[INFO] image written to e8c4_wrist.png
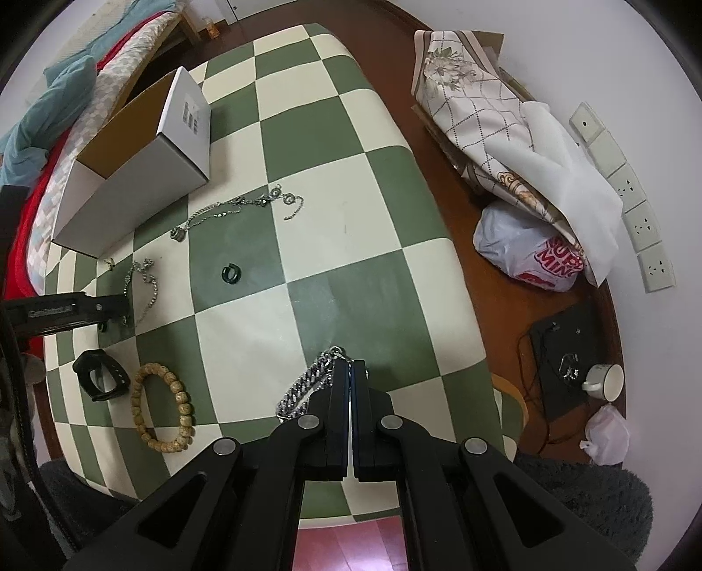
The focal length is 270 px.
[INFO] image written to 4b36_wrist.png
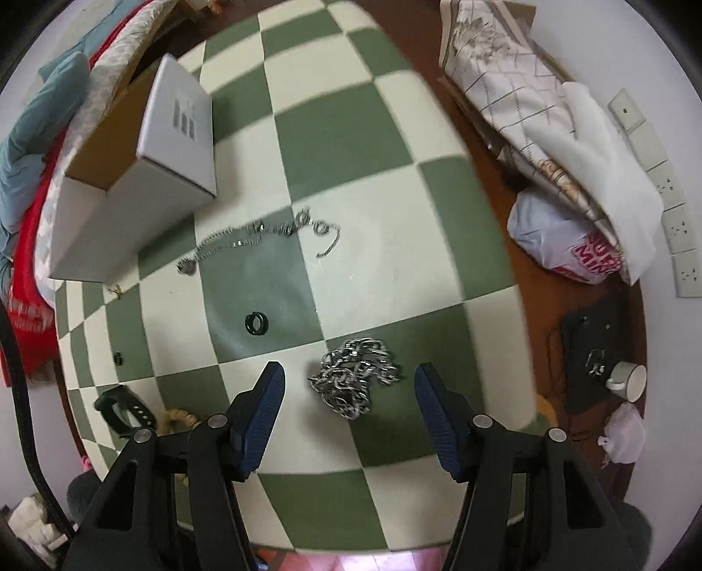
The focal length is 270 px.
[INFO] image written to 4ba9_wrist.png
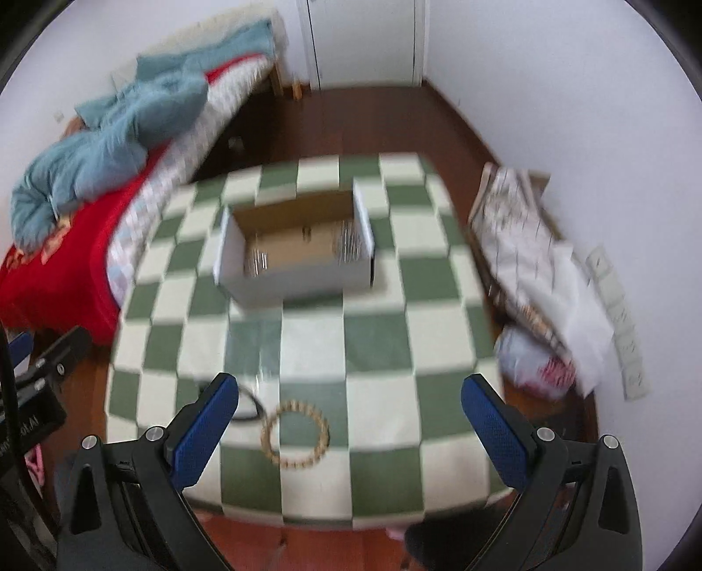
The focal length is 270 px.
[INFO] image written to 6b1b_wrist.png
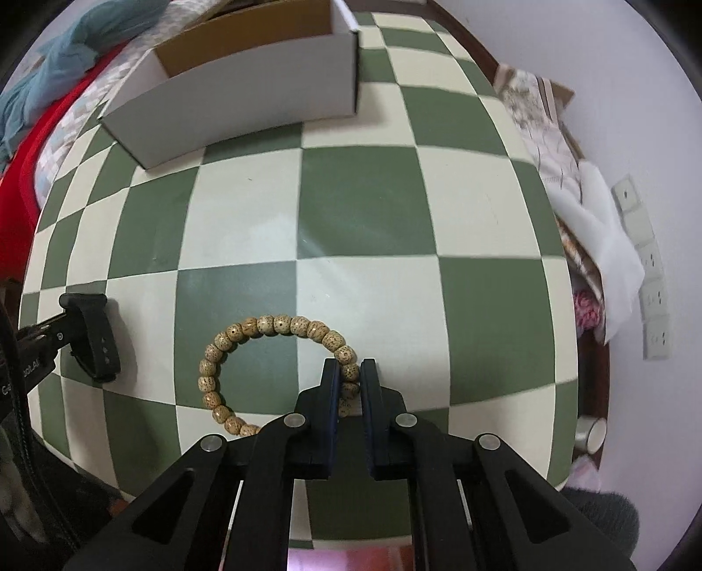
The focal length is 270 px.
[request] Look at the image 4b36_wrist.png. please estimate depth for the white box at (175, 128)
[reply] Approx. 12.0 centimeters.
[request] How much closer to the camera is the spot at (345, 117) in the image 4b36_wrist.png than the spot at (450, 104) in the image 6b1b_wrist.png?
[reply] 2.3 centimeters.
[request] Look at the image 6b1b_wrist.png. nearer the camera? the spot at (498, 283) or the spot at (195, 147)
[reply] The spot at (498, 283).
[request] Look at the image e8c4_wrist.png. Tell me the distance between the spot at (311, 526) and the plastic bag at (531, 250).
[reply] Approx. 56.4 centimeters.
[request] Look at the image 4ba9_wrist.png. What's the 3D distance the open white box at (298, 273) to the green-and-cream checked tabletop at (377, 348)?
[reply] Approx. 12.3 centimeters.
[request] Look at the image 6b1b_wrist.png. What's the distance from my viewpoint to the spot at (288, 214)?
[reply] Approx. 14.8 centimeters.
